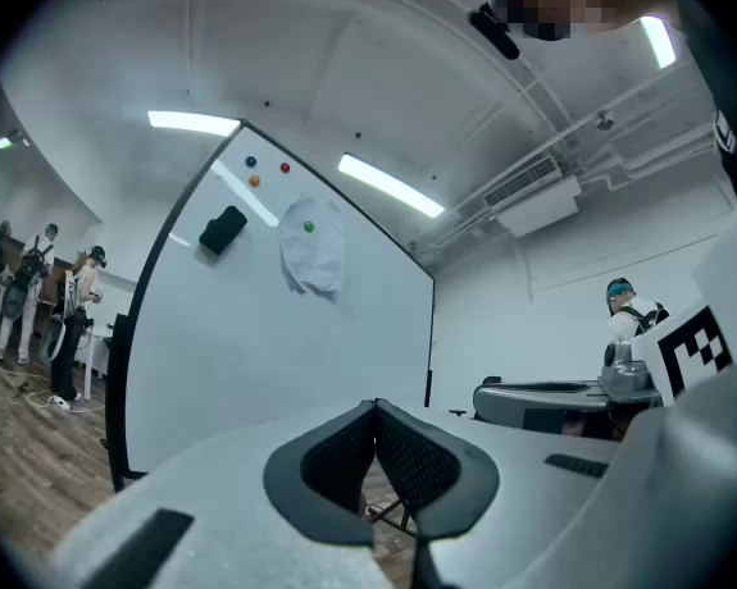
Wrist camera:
Q1. How far into the scene is the whiteboard @ x=272, y=350, counting from the camera, in m?
A1. 0.44 metres

Q2. How far is the black eraser @ x=223, y=232 from where the picture was taken, in m?
A2. 0.35 metres

Q3. Distance of the crumpled white sheet @ x=310, y=254 from the lens, in m?
A3. 0.55 metres

Q4. Depth of point x=281, y=391 from the viewer, in m?
A4. 0.44 metres

Q5. is point x=391, y=220 closer than 4 metres to the camera
(Y/N)
A5. Y

Q6. I want the one farther from the camera, point x=424, y=188 or point x=397, y=187.
A6. point x=424, y=188

Q7. Tell me how far into the scene point x=312, y=286 sits, measured from the camera. Report lengths in m.
A7. 0.54 metres

